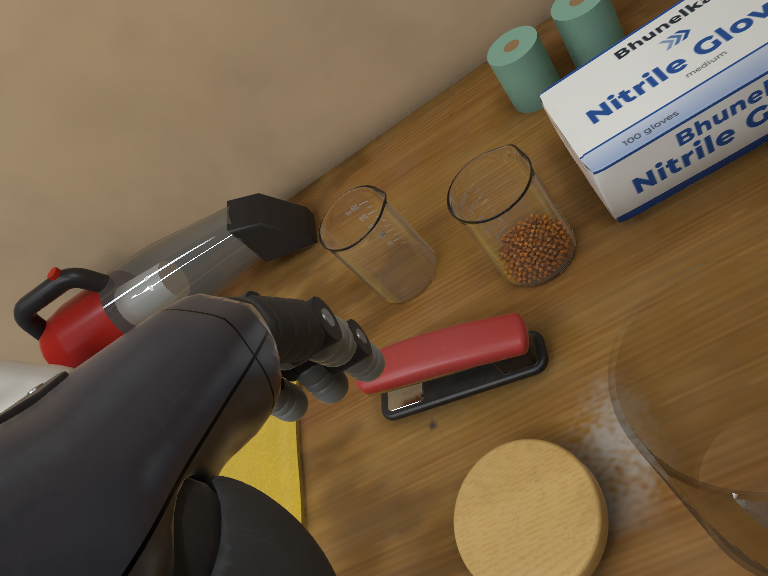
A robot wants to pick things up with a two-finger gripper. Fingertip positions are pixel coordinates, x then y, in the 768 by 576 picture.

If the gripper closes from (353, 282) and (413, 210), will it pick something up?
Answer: Yes

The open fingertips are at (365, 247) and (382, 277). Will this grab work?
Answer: Yes

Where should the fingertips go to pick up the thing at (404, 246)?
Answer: [[351, 282], [414, 211]]

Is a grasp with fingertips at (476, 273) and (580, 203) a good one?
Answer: No

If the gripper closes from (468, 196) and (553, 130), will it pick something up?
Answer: No

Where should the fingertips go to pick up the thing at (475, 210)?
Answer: [[457, 241], [553, 173]]

